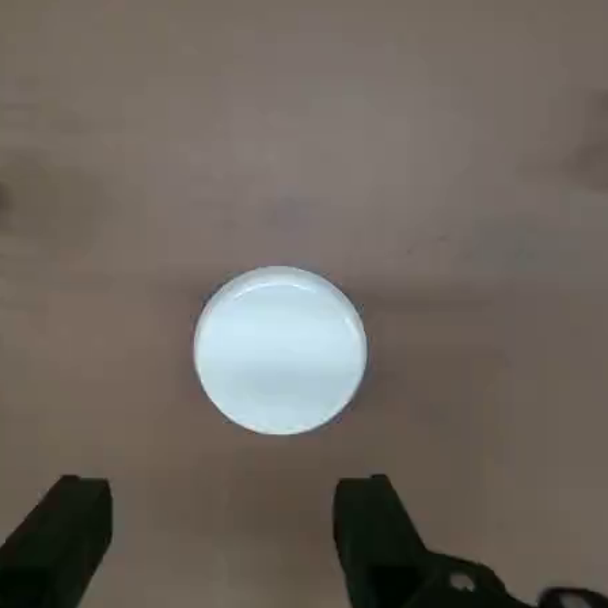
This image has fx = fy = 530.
From the image, the width of the white plate located at <281, 349> is estimated at one hundred seventy-six millimetres.
The range from the camera to the white plate located at <281, 349> is five hundred twenty-eight millimetres.
